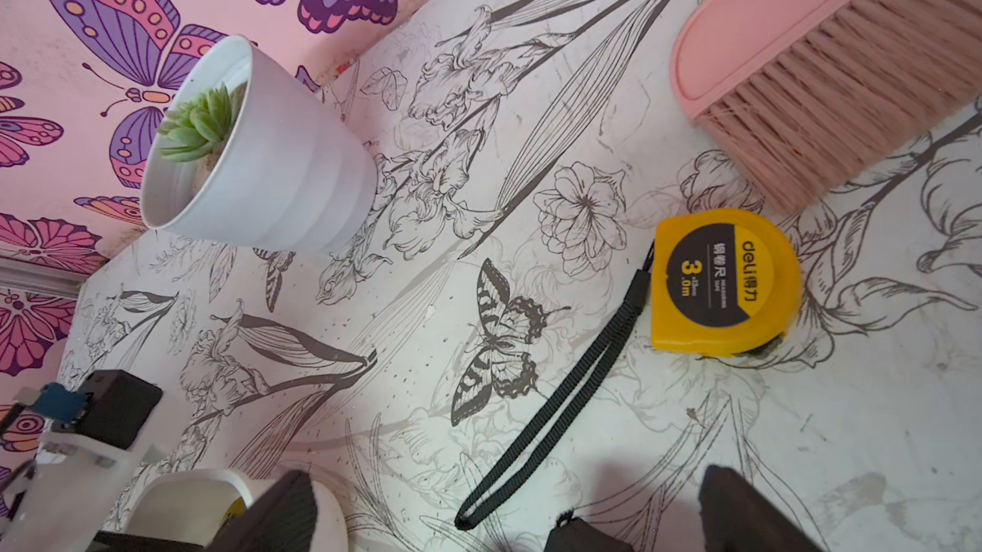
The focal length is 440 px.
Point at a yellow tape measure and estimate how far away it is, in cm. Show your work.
Pixel: (726, 275)
Endpoints: (726, 209), (726, 356)
Size in pixels = 356 - 209 = 147 px
Real size ~ 5.4 cm
Depth = focal length * real size / size in pixels = 440 * 5.4 / 147 = 16.2 cm
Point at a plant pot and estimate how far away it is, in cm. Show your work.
Pixel: (287, 194)
Endpoints: (231, 243), (301, 84)
Size in pixels = sqrt((301 - 231)**2 + (243 - 84)**2) = 174 px
Real size ~ 10.8 cm
Depth = focal length * real size / size in pixels = 440 * 10.8 / 174 = 27.3 cm
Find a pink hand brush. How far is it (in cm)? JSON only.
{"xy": [855, 30], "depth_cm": 18.5}
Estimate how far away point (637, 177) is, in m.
0.231
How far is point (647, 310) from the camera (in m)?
0.210
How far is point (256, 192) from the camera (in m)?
0.265
